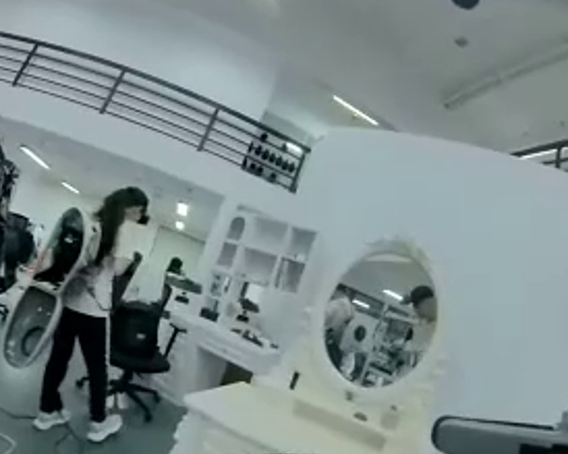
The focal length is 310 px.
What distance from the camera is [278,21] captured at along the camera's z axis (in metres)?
4.778

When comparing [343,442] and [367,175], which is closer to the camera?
[343,442]

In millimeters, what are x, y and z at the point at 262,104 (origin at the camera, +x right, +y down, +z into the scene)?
(-357, -2019, 5148)

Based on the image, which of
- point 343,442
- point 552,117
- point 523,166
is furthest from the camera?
point 552,117

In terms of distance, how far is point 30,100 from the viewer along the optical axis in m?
3.750

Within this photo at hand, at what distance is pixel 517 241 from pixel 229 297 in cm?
239.8

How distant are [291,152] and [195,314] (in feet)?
10.415

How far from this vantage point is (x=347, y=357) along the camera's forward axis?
1185mm

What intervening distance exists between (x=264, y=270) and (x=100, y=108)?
345.7 centimetres

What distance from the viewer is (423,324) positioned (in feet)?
3.728

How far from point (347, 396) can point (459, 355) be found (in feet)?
1.828

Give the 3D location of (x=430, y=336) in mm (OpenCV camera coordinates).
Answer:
(584, 418, 1106)

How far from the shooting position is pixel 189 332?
8.292ft

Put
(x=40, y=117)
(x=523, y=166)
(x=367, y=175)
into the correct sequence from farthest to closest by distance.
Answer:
(x=40, y=117)
(x=367, y=175)
(x=523, y=166)

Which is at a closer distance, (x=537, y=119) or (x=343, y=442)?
(x=343, y=442)

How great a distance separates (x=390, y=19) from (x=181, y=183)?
13.422ft

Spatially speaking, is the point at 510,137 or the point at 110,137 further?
the point at 510,137

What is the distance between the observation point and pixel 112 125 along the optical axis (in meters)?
4.161

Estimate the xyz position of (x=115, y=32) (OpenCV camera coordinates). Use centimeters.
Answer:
(-254.7, -309.8, 432.4)

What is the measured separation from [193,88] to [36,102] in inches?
89.91

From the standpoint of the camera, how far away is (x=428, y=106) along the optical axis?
5.786 metres

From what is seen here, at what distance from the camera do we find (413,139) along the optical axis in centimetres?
249.4

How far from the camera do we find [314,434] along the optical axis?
3.046ft
